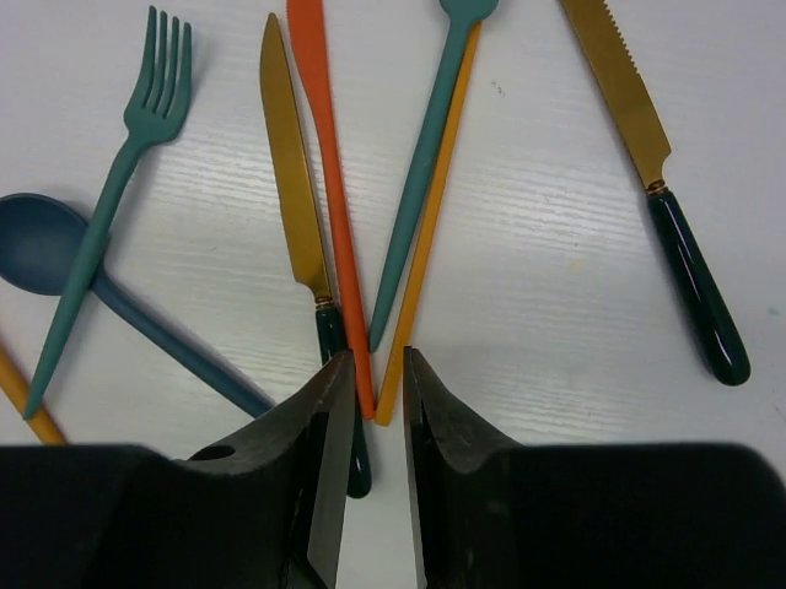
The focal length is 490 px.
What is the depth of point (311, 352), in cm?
20.4
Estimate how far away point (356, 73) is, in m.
0.190
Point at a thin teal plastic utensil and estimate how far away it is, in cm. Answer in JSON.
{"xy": [413, 193], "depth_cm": 19.0}
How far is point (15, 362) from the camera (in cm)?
21.2
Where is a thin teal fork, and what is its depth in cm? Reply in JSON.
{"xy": [160, 103], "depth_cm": 19.4}
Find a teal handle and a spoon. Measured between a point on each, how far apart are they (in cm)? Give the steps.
Teal handle: at (93, 244), depth ≈ 19.6 cm
Spoon: at (42, 232), depth ≈ 19.1 cm
Gap across the image ≈ 1.9 cm
Depth gap = 19.6 - 19.1 = 0.5 cm
Distance = sqrt(gap across the image^2 + depth gap^2) = sqrt(1.9^2 + 0.5^2) = 2.0 cm
